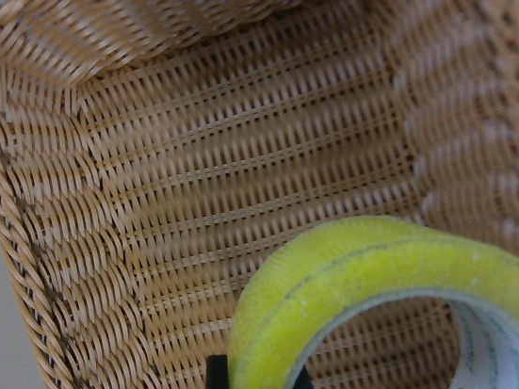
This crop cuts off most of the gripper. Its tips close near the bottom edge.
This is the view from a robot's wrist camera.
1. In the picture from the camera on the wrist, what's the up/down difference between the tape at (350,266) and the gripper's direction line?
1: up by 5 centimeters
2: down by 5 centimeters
1
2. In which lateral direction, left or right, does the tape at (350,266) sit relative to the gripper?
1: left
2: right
2
